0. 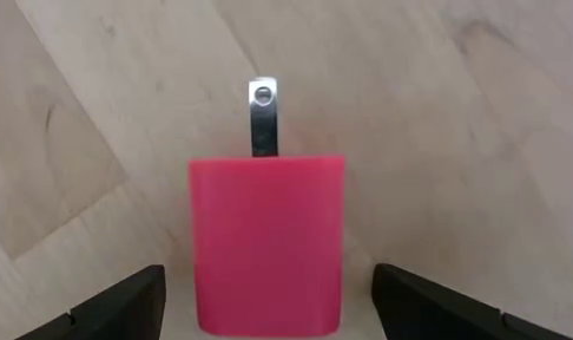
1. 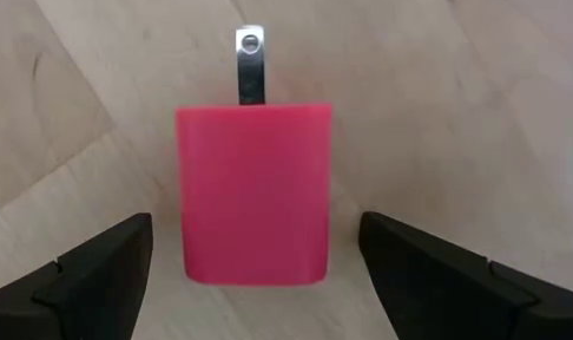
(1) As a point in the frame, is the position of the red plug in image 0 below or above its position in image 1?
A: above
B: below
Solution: B
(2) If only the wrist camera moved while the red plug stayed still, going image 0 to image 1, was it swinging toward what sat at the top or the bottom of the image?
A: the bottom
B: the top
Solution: A
